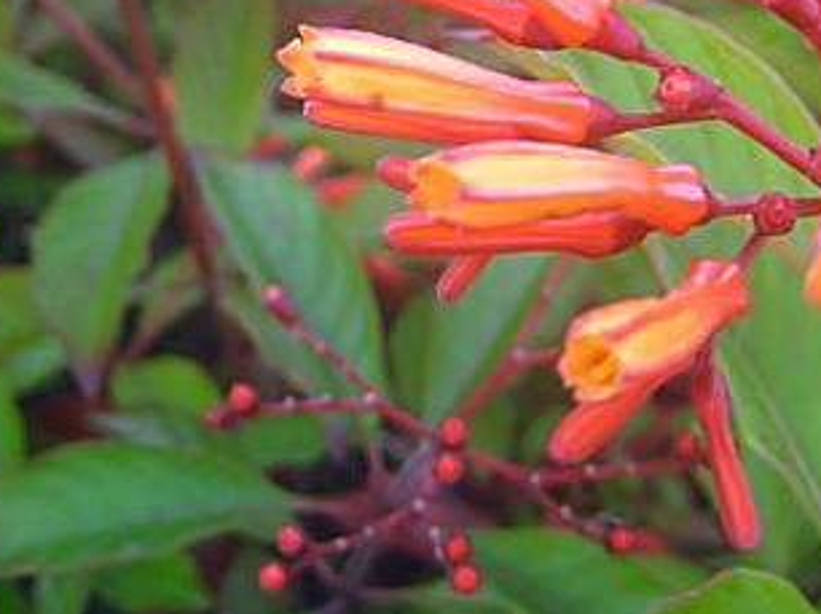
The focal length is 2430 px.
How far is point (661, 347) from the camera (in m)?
0.15
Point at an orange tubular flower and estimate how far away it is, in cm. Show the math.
Position in the image: (425, 92)
Opposite edges: (277, 60), (596, 124)
Size in the image = sqrt((596 - 277)^2 + (124 - 60)^2) = 325 px
Actual size: about 2.1 cm
Distance from the camera = focal length * actual size / size in the image = 2430 * 2.1 / 325 = 15.7 cm
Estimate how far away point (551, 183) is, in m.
0.15
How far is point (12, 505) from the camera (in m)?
0.21
